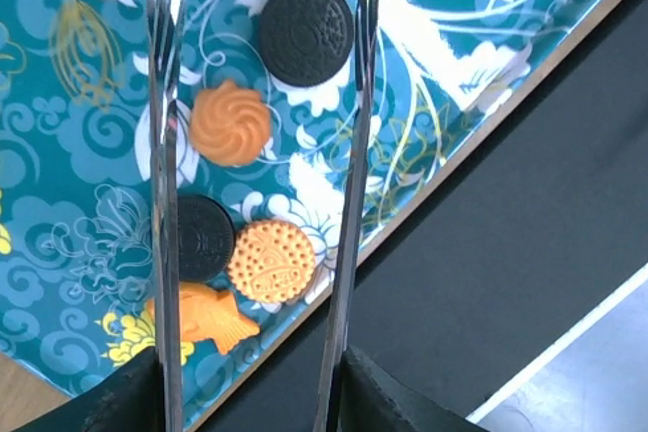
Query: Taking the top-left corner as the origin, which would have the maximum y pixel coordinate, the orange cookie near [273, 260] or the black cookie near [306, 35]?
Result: the orange cookie
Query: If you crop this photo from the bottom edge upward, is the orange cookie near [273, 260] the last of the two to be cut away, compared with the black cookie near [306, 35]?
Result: no
